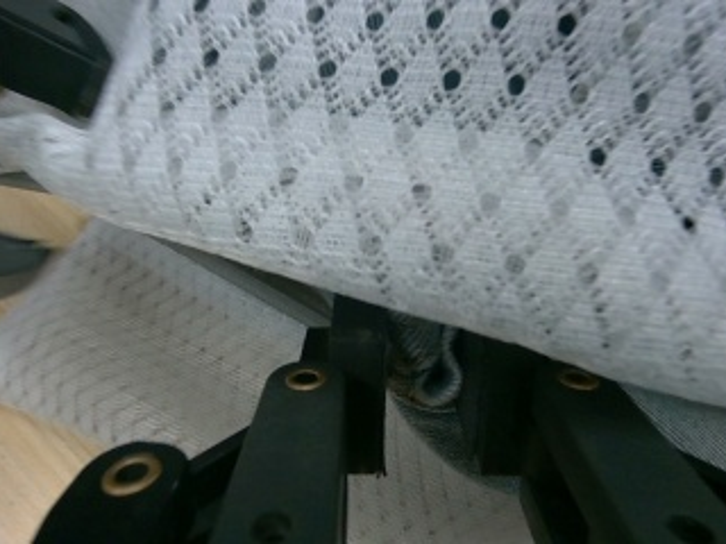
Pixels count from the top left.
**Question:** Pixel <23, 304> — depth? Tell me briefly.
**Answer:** Its depth is about 168 mm.

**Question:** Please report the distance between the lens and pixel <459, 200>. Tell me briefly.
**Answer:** Roughly 75 mm from the viewpoint.

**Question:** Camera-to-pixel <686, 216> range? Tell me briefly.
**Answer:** I'd say 66 mm.

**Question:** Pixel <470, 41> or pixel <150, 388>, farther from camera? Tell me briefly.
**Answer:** Pixel <150, 388> sits farther back.

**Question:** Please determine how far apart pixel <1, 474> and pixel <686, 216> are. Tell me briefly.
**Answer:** Looks like 181 mm.

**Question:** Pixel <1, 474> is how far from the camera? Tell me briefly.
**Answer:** 143 mm or so.

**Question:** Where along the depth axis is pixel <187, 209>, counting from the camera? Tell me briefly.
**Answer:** It's roughly 79 mm from the lens.

